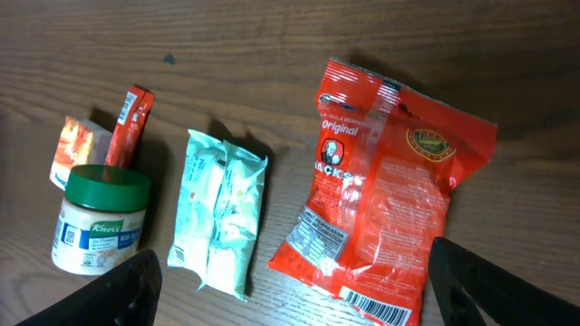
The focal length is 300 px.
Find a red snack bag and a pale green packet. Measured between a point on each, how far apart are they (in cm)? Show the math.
Red snack bag: at (401, 148), depth ≈ 17.1 cm
Pale green packet: at (222, 179), depth ≈ 22.9 cm
Offset across the image ≈ 11.9 cm
Depth offset = 22.9 - 17.1 = 5.8 cm
Straight-line distance = √(offset across the image² + depth offset²) = √(11.9² + 5.8²) = 13.2 cm
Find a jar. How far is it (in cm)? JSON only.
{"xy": [100, 223], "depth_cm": 24.0}
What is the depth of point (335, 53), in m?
0.224
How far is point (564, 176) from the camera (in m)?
0.170
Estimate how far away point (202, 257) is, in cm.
23.4
